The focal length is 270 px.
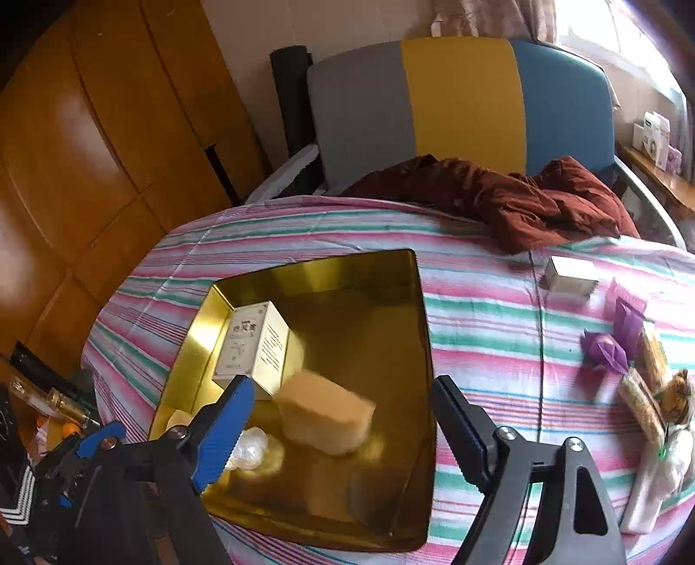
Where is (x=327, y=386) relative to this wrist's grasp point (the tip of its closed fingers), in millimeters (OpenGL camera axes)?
(-11, -25, -63)

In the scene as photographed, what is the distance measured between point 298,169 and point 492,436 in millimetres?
921

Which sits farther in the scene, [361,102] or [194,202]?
[194,202]

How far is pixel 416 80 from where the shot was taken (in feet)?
1.966

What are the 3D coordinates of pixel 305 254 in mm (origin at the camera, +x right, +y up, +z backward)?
(-56, 77, -409)

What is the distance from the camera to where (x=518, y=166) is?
2.077 feet

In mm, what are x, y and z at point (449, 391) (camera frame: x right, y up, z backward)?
(43, -35, -95)

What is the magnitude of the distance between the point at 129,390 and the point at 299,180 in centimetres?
88.9

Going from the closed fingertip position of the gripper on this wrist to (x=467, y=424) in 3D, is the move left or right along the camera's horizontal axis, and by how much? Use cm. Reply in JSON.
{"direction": "right", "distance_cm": 4.1}

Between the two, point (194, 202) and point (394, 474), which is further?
point (194, 202)

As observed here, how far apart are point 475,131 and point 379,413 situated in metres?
0.848

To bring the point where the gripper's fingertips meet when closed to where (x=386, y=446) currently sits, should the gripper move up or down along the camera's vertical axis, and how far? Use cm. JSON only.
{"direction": "down", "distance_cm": 8.5}

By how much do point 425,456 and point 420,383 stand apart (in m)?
0.070

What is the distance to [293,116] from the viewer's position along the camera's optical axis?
90.1 cm

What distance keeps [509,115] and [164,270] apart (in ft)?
3.520

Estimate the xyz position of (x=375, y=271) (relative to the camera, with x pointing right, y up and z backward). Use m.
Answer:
(0.040, 0.037, -0.304)

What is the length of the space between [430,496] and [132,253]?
105.0 centimetres

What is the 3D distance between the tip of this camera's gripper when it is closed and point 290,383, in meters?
0.081

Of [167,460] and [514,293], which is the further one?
[514,293]

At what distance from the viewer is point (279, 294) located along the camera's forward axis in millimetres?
352

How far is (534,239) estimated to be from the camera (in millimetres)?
265

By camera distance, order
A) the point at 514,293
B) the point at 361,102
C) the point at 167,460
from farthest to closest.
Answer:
the point at 361,102 → the point at 514,293 → the point at 167,460

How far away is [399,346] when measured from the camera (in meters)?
0.263

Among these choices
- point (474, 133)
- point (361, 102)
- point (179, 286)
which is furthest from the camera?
point (361, 102)

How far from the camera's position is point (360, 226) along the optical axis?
1.363 ft

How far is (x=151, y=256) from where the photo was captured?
0.661 meters

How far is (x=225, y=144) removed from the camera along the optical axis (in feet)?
3.355
